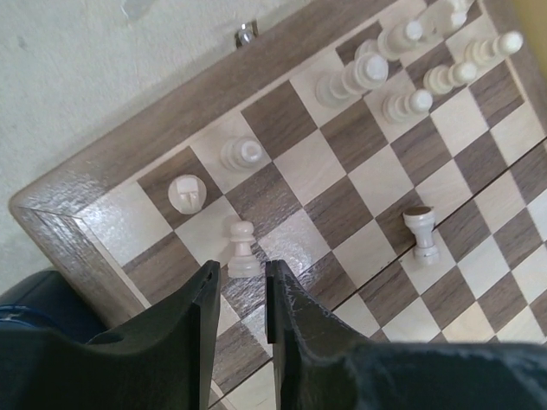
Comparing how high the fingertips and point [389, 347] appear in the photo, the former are higher.
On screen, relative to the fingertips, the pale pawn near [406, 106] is higher.
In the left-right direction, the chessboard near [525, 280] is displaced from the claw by 17.7 cm right.
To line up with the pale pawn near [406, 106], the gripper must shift right.
